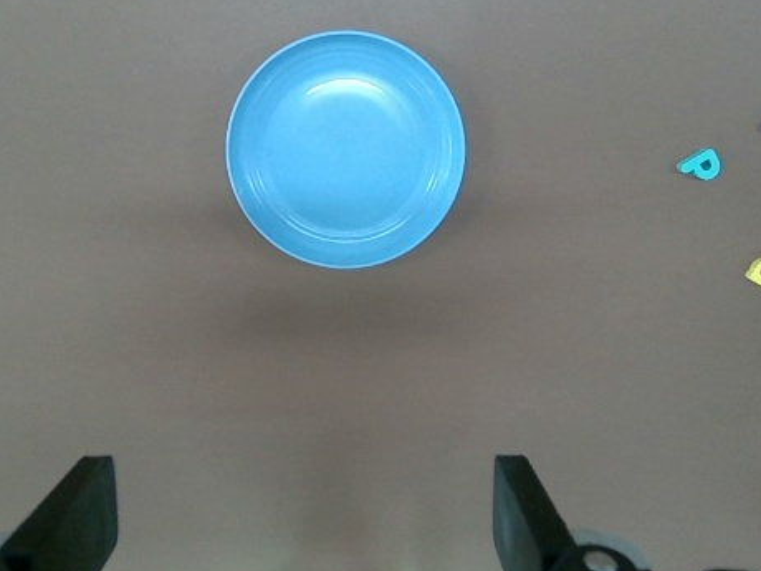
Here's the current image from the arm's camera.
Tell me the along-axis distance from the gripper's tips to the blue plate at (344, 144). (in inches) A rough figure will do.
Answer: Roughly 15 inches
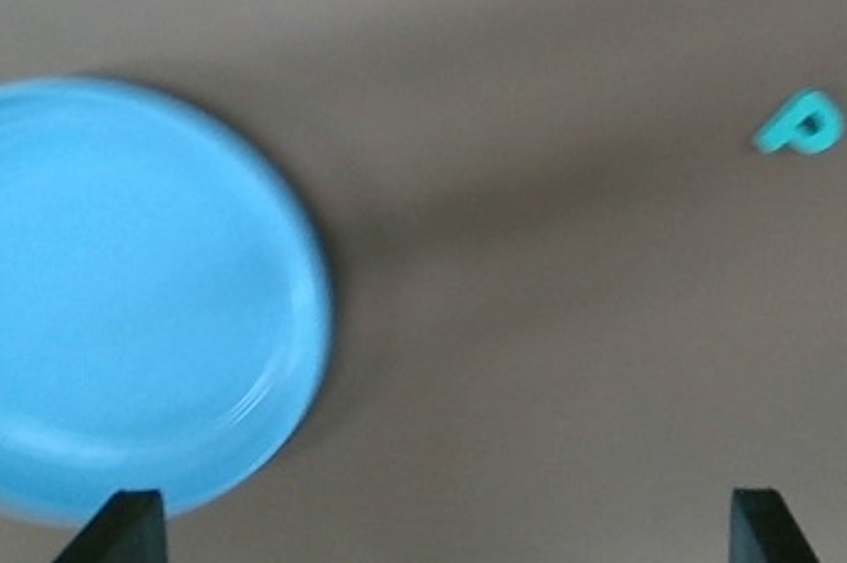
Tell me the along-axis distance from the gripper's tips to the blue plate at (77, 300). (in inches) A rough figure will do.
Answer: Roughly 10 inches
